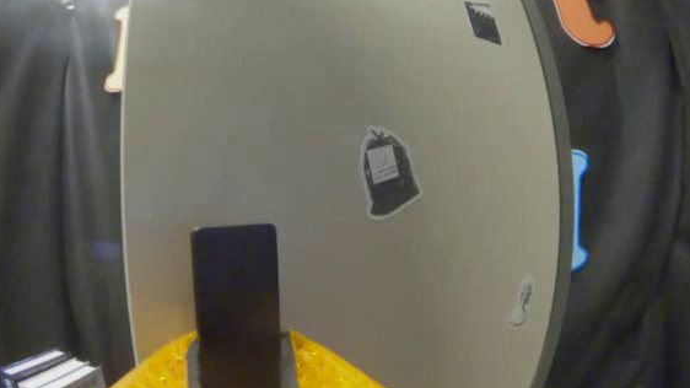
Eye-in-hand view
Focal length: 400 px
Prompt: Quick one: the dark upright handle at column 235, row 325 nearer the lens than the surface at column 69, row 25? Return a boolean.
Response: true

Prompt: Which of the surface at column 97, row 209 and the surface at column 17, row 194 is at the greater distance from the camera?
Response: the surface at column 97, row 209

Prompt: Okay, the surface at column 3, row 257 versus the surface at column 104, row 113: which one's closer to the camera?
Response: the surface at column 3, row 257

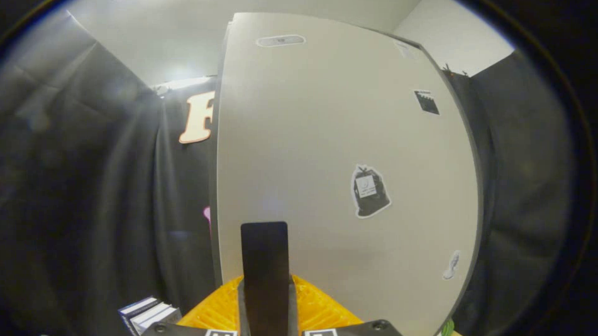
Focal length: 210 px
Prompt: Quick one: the surface at column 124, row 247 nearer the lens than the surface at column 165, row 167? Return a boolean.
Response: true

Prompt: Which of the surface at column 158, row 315 and the surface at column 131, row 74 is at the greater distance from the camera?
Response: the surface at column 131, row 74

Prompt: Okay, the surface at column 126, row 193 versus the surface at column 142, row 120: which one's closer to the camera?
Response: the surface at column 126, row 193

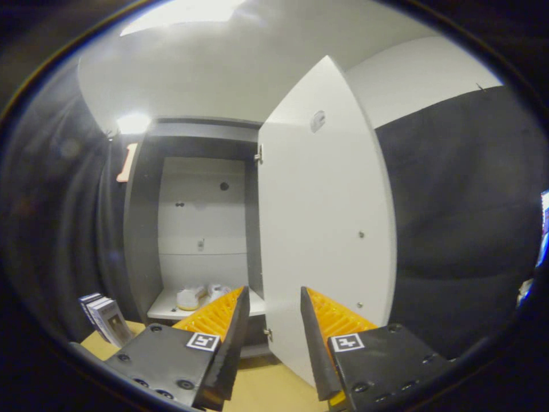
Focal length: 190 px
Prompt: Quick one: the surface at column 361, row 268 nearer the lens than the surface at column 146, row 239? Return a boolean.
Response: true

Prompt: Which of the surface at column 291, row 344 and the surface at column 200, row 145 is at the greater distance from the camera?
Response: the surface at column 200, row 145

Prompt: Okay, the surface at column 174, row 197 versus the surface at column 314, row 118: which one's closer to the camera?
Response: the surface at column 314, row 118

